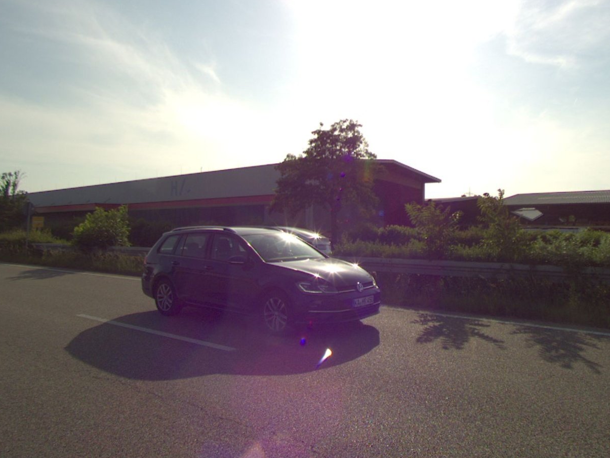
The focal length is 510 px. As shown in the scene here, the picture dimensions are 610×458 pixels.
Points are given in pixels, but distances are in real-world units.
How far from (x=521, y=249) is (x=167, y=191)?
6687 centimetres

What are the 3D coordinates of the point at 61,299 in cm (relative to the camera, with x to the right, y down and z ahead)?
(-515, 145, 1099)

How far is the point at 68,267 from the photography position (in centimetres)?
1865

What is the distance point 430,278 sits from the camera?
10.3 m

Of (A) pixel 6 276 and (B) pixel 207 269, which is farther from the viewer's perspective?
(A) pixel 6 276

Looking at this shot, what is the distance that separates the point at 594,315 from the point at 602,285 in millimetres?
838

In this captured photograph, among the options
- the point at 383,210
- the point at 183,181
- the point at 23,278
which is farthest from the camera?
the point at 383,210

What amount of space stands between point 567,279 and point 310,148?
33004mm

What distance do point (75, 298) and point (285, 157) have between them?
2942cm

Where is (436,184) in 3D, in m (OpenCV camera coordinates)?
(18.70, -6.12, 70.92)

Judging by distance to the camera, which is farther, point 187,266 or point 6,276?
point 6,276

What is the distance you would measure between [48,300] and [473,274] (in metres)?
8.75

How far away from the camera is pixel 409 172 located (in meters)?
65.7

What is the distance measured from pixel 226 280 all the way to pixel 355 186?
29.1m

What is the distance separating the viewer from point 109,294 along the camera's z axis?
383 inches

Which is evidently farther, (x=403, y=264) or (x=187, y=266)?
(x=403, y=264)

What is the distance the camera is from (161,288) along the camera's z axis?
854 cm

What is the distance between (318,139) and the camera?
39.2m

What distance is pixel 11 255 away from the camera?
24327mm

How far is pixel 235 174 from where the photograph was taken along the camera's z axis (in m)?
61.6

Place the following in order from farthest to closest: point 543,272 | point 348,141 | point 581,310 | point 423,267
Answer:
point 348,141, point 423,267, point 543,272, point 581,310

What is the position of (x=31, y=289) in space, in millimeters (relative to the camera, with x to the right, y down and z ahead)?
(-6846, 1470, 13027)

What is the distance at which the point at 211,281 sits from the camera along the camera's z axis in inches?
307
